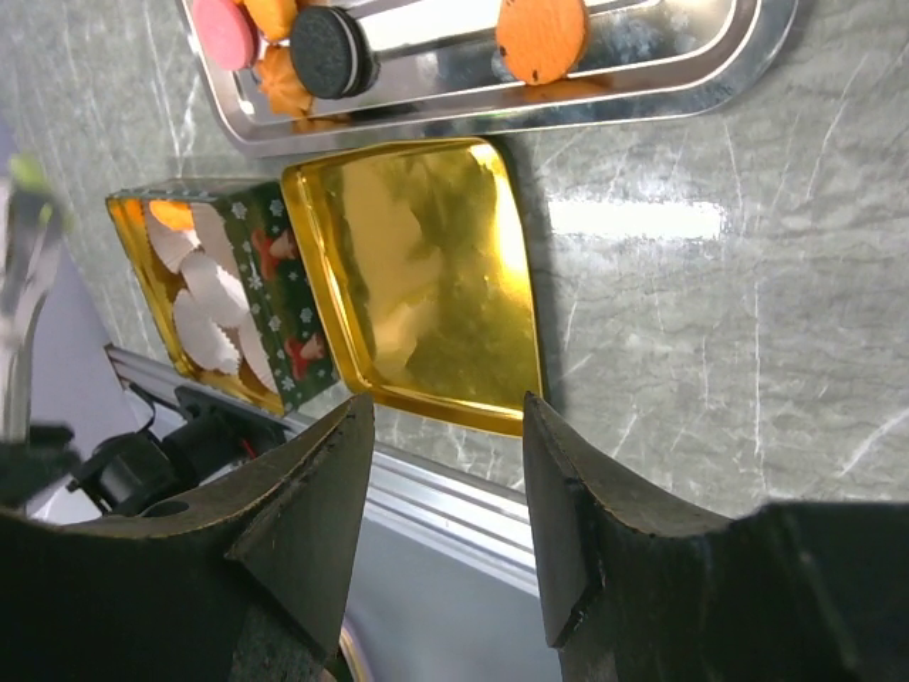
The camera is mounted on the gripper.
Between the black cookie seen at 330,56 and the orange cookie seen at 541,34, the object the gripper's fingertips would have to travel a shorter distance to reach is the orange cookie.
Measured from the gripper's fingertips, the closer of the silver tray seen at 663,57 and the gold tin seen at 408,230 is the silver tray.
